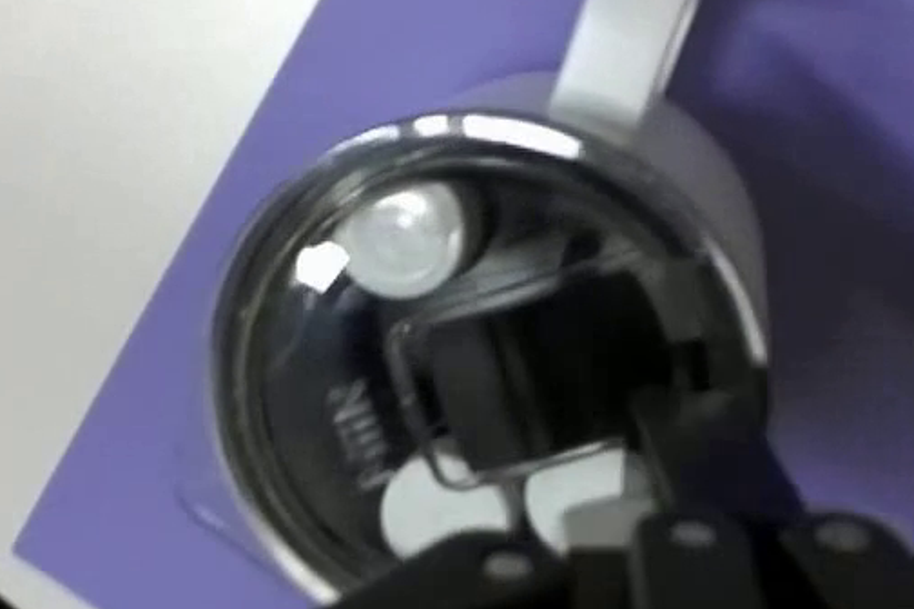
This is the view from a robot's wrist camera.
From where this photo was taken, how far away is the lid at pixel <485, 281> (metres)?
Roughly 0.202 metres.

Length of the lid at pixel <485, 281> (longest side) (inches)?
Roughly 3.2 inches.

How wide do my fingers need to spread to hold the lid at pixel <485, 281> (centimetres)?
Roughly 5.6 centimetres.

